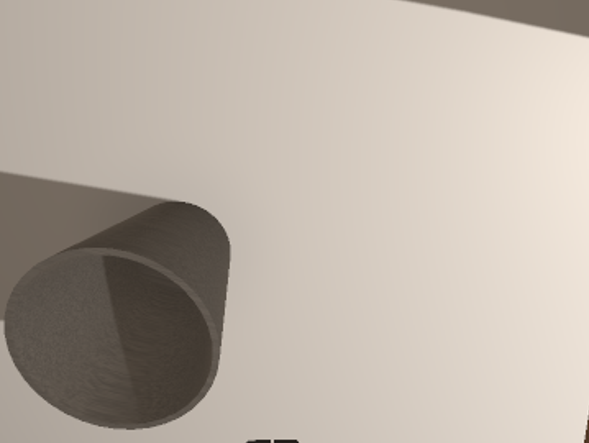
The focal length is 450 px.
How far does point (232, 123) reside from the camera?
0.256m

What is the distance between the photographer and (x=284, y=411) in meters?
0.327

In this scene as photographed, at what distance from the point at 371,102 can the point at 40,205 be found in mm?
207

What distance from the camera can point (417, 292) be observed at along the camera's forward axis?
0.944 feet

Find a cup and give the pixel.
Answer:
[125,319]

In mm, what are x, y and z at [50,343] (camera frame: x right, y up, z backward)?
(-113, -56, -215)

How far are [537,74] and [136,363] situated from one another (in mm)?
262

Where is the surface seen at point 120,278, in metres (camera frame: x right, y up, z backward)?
(-0.102, -0.033, -0.269)

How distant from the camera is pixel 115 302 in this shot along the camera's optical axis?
0.259 m

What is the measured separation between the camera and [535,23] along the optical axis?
0.750 feet

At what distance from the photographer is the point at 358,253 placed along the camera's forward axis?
0.919 feet

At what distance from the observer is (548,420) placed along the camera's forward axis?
31.9 cm

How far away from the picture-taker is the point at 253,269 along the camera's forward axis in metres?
0.288
